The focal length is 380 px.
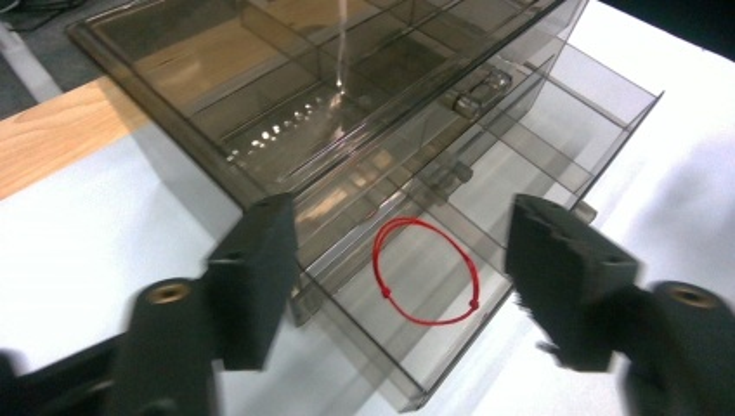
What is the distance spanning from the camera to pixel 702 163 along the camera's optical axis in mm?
277

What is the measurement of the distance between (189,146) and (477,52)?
12.3 centimetres

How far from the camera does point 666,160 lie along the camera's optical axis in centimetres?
27.6

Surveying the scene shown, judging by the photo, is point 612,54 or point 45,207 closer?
point 45,207

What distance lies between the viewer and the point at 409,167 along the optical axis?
172mm

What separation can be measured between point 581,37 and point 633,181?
172 millimetres

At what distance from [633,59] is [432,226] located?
277 mm

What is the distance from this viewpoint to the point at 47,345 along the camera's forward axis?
181 millimetres

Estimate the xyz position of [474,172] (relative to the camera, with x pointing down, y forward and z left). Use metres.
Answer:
(-0.024, 0.256, -0.074)

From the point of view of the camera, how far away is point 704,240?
0.790 ft

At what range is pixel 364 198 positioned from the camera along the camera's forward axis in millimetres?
156

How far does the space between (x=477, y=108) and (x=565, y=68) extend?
0.425 ft

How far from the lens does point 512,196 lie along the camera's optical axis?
0.248 meters

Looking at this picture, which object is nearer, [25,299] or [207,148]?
[207,148]

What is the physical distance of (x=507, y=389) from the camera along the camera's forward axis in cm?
18.5

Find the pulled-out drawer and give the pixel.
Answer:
(520, 186)

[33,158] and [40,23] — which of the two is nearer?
[33,158]

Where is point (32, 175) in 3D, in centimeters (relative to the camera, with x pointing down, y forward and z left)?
(-2.1, 24.4, 21.8)
